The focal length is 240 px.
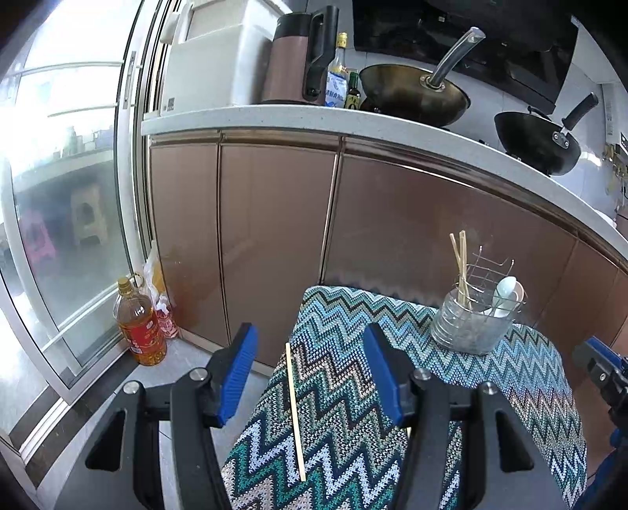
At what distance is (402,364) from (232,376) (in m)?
0.07

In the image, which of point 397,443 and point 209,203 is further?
point 209,203

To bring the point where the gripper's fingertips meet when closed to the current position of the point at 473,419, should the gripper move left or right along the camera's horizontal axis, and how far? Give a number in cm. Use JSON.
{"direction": "right", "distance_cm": 5.7}

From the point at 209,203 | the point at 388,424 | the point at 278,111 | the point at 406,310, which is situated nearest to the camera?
the point at 388,424

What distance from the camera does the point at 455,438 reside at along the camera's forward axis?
20.6 cm

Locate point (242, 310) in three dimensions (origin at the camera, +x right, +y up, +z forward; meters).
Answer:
(-0.189, -0.130, 0.643)

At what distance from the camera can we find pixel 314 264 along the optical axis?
0.51 metres

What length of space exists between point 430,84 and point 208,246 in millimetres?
675

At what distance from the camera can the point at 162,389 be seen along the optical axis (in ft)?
0.23

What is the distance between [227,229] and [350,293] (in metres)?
0.31

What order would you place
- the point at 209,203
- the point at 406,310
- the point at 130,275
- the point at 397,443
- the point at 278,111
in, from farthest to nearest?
1. the point at 130,275
2. the point at 209,203
3. the point at 406,310
4. the point at 278,111
5. the point at 397,443

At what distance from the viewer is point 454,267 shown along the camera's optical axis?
1.365ft

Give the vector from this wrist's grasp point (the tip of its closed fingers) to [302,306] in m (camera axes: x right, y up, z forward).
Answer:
(-0.014, -0.042, 0.297)

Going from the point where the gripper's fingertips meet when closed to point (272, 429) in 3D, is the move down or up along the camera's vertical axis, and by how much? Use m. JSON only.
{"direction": "down", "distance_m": 0.152}

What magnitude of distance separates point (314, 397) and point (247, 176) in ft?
1.38

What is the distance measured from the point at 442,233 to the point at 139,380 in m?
1.02

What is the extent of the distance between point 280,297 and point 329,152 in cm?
35.1

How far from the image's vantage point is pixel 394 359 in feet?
0.28

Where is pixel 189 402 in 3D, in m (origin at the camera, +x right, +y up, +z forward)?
(-0.039, -0.044, 0.061)

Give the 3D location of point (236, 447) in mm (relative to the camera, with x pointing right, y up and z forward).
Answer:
(-79, -196, 194)

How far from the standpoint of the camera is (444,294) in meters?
0.45

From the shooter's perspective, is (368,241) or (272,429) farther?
(368,241)

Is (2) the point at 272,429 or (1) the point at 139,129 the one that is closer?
(2) the point at 272,429

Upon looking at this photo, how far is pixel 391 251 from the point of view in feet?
1.46

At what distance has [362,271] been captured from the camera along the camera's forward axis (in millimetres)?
483

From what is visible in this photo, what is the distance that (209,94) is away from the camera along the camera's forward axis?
397 millimetres

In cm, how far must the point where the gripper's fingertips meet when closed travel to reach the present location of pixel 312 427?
18.4
